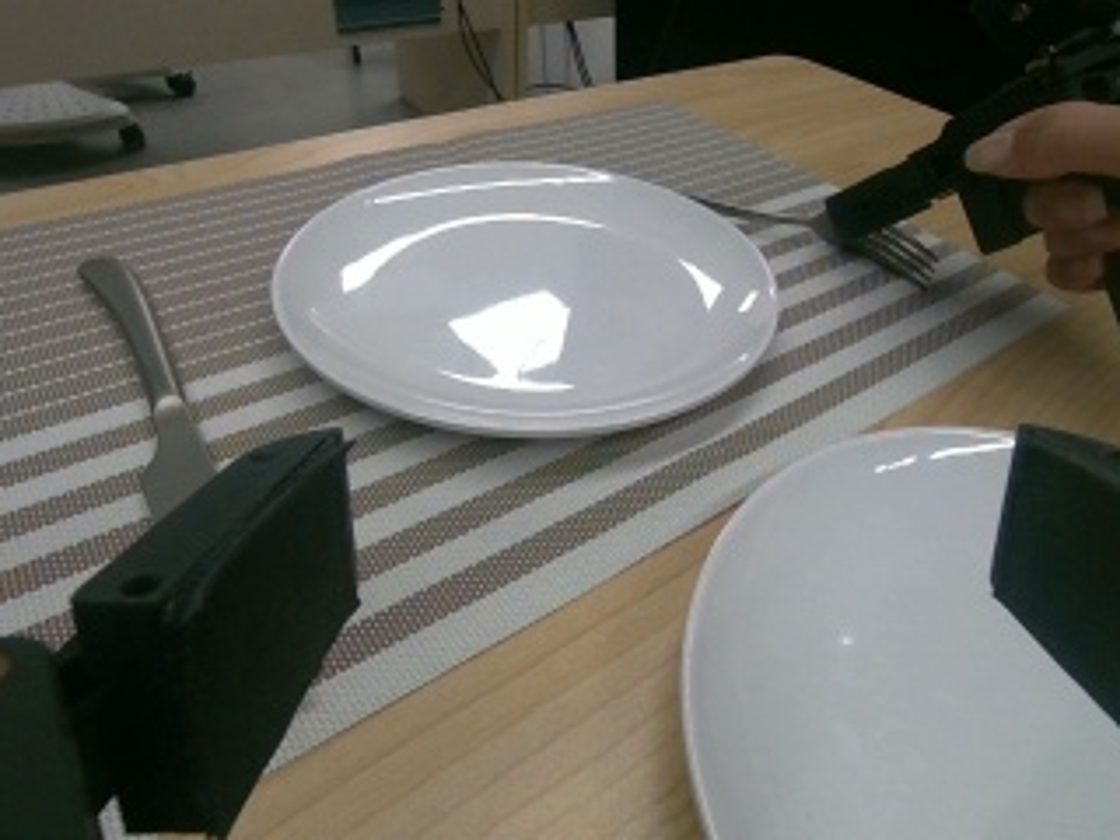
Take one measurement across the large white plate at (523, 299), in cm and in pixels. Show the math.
True span ≈ 19.3 cm
Opposite edges: (274, 301), (775, 301)
Apparent span = 775 - 274 = 501 px
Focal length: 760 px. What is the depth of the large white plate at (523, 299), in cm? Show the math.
Depth = focal length · true span / apparent span = 760 · 19.3 / 501 = 29.3 cm
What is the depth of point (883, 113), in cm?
53.6
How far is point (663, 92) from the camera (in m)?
0.535
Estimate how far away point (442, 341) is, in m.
0.293
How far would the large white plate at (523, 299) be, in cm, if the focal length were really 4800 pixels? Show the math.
Depth = focal length · true span / apparent span = 4800 · 19.3 / 501 = 184.9 cm
